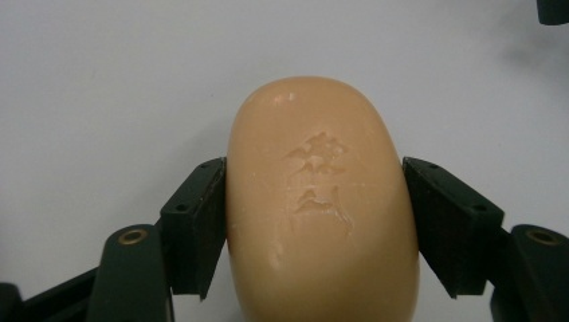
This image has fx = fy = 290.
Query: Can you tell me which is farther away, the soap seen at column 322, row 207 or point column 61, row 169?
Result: The more distant is point column 61, row 169.
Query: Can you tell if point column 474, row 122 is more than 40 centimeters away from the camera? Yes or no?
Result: No.
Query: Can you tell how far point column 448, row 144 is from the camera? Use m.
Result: Point column 448, row 144 sits about 0.168 meters away.
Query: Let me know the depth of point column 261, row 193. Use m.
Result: Roughly 0.081 meters.
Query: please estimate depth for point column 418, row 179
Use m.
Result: Point column 418, row 179 sits about 0.087 meters away.
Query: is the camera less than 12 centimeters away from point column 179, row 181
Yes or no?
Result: No.
